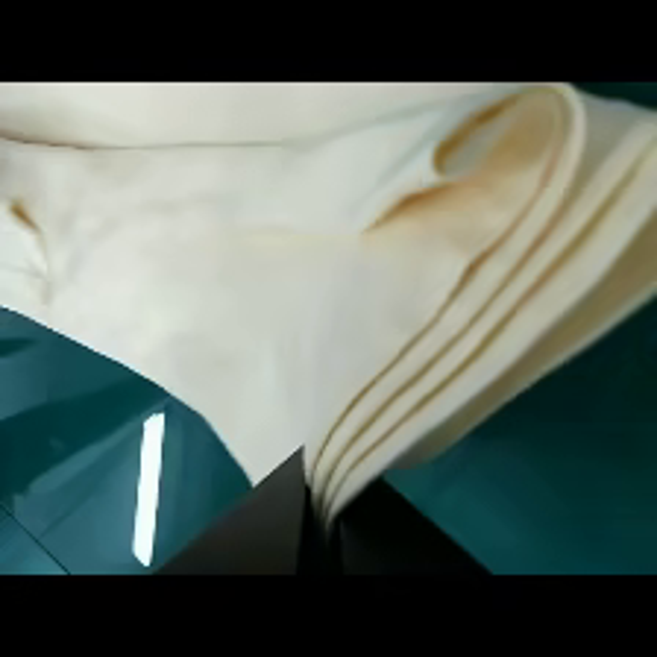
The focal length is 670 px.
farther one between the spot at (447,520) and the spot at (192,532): the spot at (192,532)
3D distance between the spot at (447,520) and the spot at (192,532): 0.13 meters
